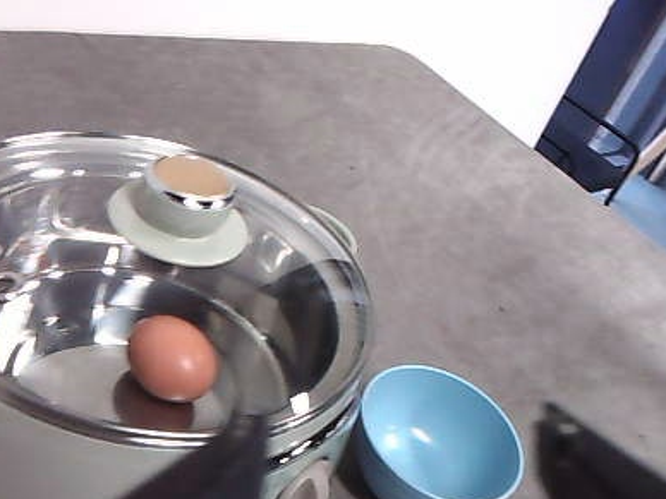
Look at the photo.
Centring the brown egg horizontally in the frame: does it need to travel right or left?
Right.

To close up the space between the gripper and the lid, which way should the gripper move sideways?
Left.

